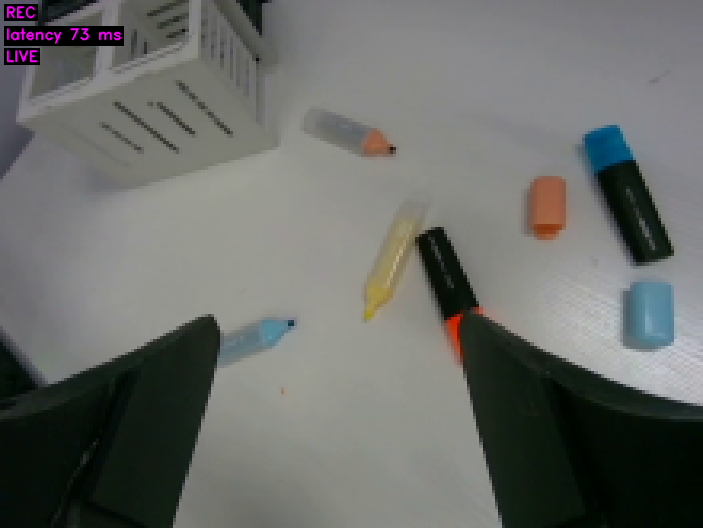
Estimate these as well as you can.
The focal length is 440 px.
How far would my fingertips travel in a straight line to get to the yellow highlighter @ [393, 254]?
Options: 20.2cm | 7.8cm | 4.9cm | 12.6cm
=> 20.2cm
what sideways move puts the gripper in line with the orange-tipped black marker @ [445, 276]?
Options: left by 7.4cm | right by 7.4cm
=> right by 7.4cm
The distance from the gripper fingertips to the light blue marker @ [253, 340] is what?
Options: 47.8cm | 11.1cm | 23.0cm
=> 23.0cm
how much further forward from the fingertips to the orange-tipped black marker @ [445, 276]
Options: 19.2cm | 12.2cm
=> 12.2cm
